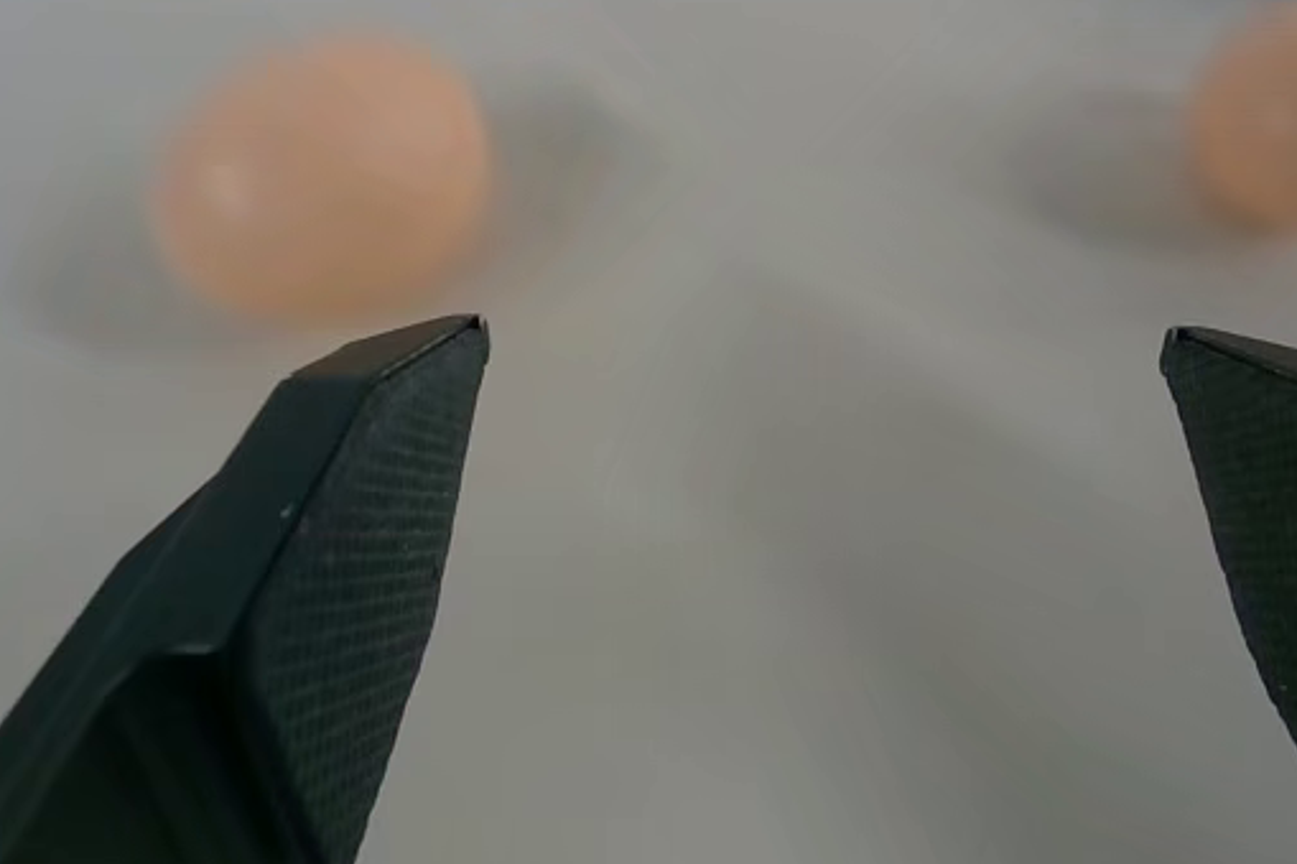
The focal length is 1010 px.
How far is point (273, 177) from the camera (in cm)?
14.2
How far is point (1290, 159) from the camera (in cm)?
17.0
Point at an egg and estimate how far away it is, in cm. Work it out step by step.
Position in the image: (324, 187)
Edge pixels: (150, 215), (488, 148)
Size in pixels = sqrt((488 - 150)^2 + (215 - 148)^2) = 345 px
Actual size: about 5.0 cm
Distance from the camera = focal length * actual size / size in pixels = 1010 * 5.0 / 345 = 14.6 cm
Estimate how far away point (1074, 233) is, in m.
0.168
